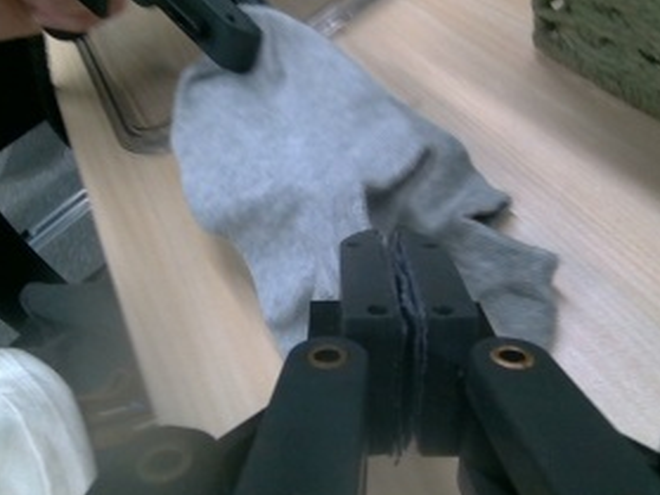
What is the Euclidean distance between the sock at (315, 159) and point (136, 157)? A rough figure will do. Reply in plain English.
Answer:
I get 14 cm.
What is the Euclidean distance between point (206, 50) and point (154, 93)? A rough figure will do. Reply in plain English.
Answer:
I get 11 cm.
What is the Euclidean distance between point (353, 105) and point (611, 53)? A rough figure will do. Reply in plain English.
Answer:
I get 9 cm.
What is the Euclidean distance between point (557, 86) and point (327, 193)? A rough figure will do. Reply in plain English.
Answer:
I get 10 cm.
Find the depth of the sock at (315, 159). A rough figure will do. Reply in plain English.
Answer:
Looks like 17 cm.
